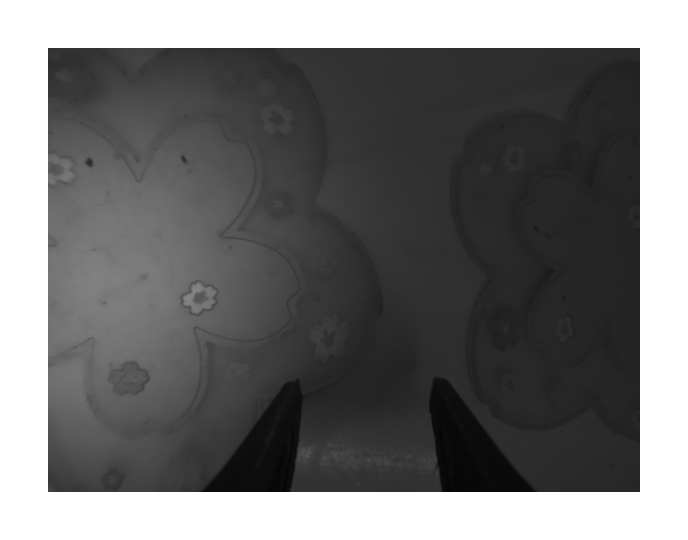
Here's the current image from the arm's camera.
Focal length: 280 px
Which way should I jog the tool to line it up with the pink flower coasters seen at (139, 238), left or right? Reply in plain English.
Left, as far as I can tell.
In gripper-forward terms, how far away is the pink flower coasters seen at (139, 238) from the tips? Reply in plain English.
About 1.8cm along the axis.
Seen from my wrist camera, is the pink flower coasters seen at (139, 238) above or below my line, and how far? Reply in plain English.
4.8cm up.
